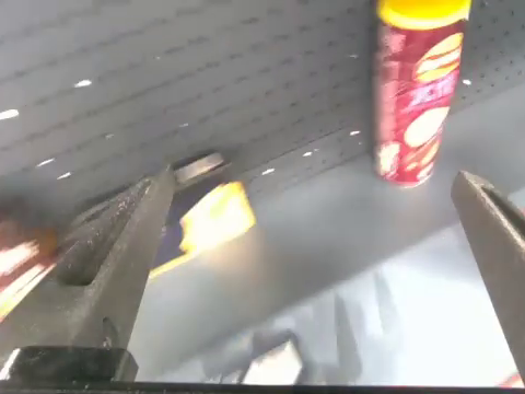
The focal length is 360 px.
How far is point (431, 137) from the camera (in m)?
0.39
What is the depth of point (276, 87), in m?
0.36
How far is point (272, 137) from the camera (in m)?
0.40
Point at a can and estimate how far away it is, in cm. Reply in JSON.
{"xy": [421, 29], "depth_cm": 29.3}
